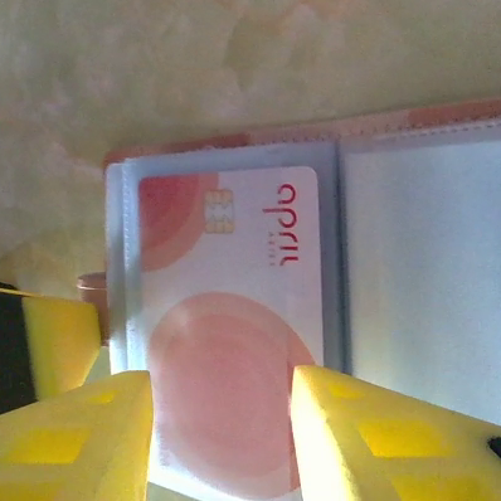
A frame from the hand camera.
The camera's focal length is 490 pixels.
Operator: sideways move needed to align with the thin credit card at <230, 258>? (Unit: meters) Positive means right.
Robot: 0.003
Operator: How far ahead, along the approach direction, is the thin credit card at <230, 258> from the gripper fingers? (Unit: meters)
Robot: 0.043
